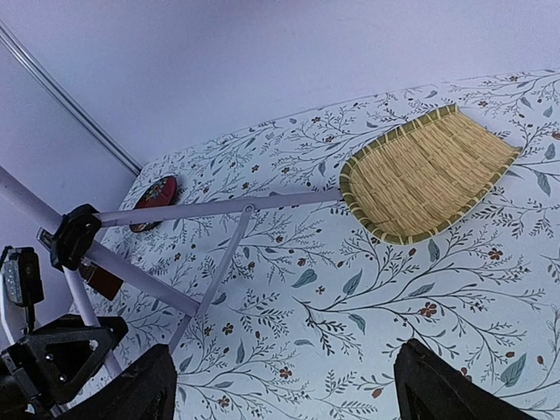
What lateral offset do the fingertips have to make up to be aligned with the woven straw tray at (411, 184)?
16.0 cm right, roughly.
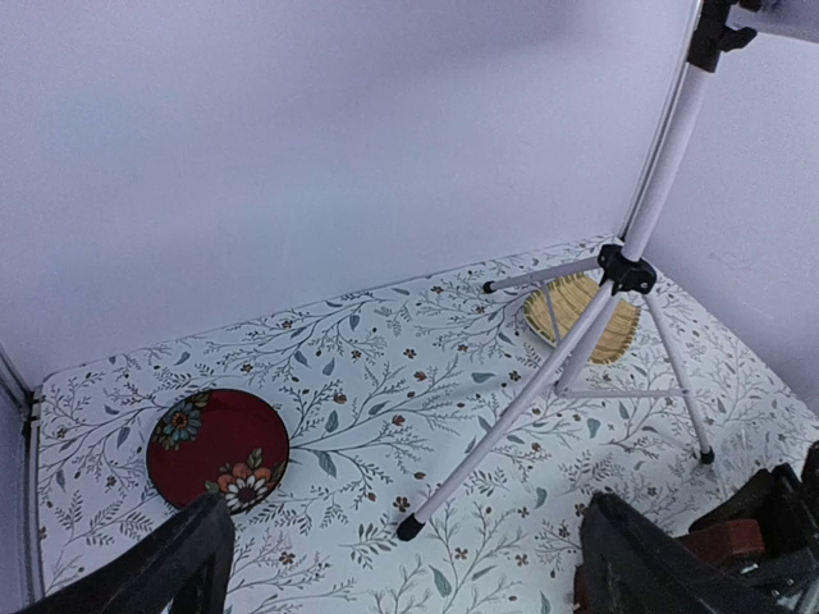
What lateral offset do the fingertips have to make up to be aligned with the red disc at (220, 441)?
20.3 cm left, roughly.
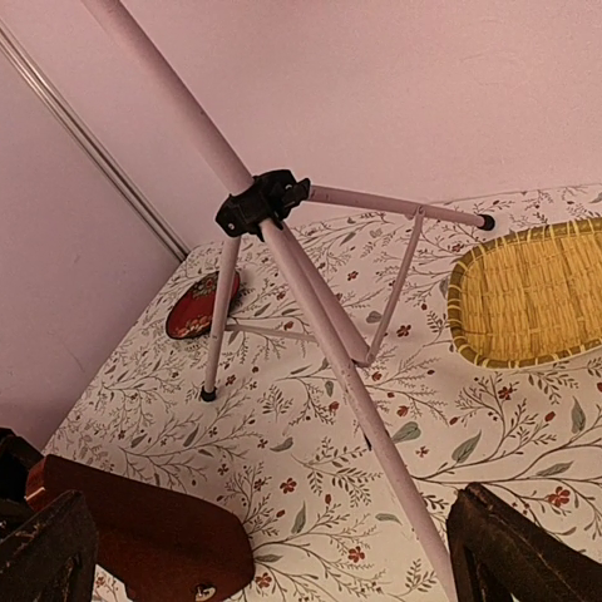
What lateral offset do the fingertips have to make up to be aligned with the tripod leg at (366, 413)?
5.8 cm right, roughly.
